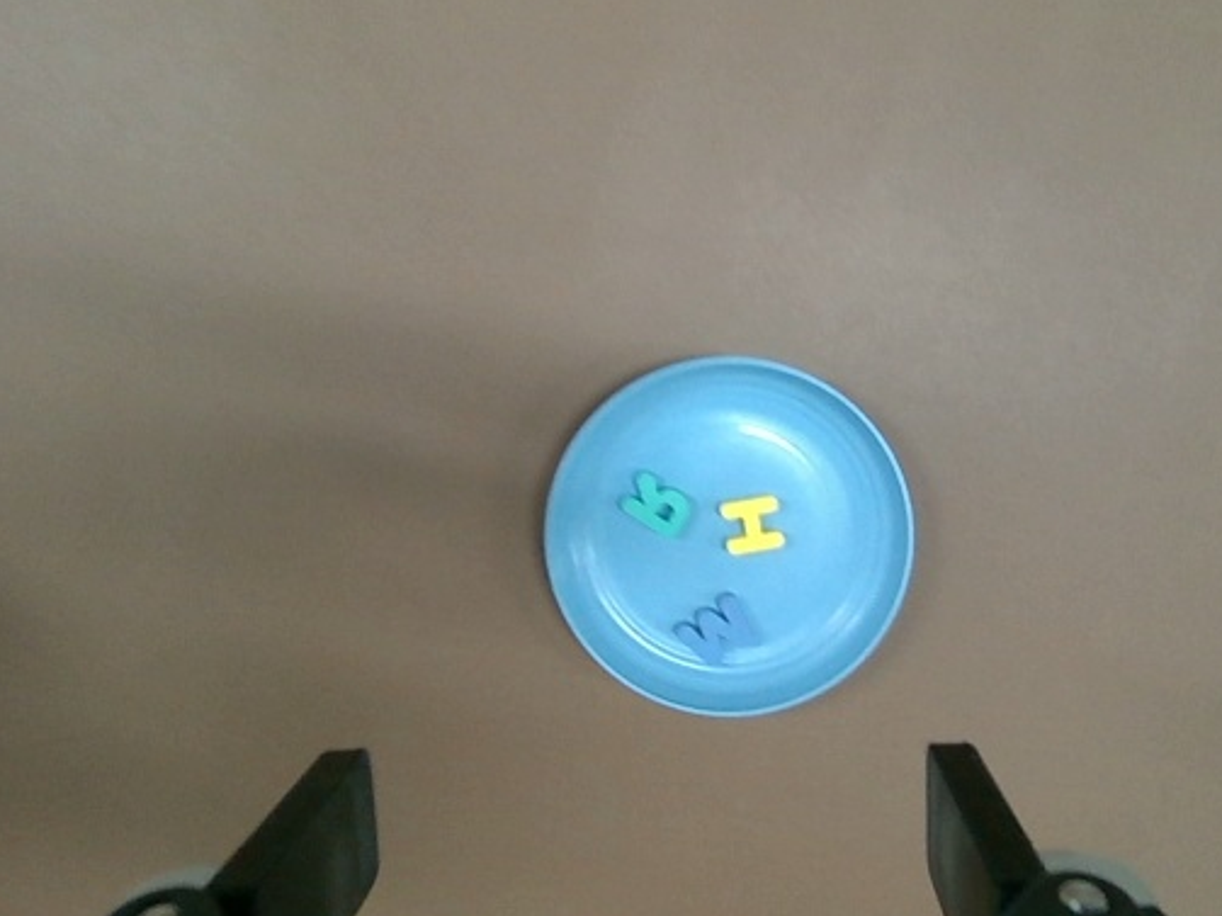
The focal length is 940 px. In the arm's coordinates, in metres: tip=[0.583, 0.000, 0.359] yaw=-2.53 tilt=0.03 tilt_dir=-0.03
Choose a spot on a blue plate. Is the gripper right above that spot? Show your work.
Blue plate: pixel (727, 504)
Where the gripper would land: (703, 461)
Gap right in the picture ≈ 0.013 m
Gap up in the picture ≈ -0.024 m
Picture right, in the arm's axes = (cos(yaw), sin(yaw)) = (cos(-2.53), sin(-2.53)) = (-0.819, -0.574)
Picture up, in the arm's axes = (-sin(yaw), cos(yaw)) = (0.574, -0.819)
Move = gap right · picture right + gap up · picture up = 0.013 · (-0.819, -0.574) + (-0.024) · (0.574, -0.819) = (-0.024, 0.012) m
Target = tip + move = (0.583, 0.000) + (-0.024, 0.012) = (0.559, 0.012) m
Length of the move = √((-0.024)² + 0.012²) = 0.027 m
Lined up (within 0.02 m)? 0.027 ≥ 0.02, so no
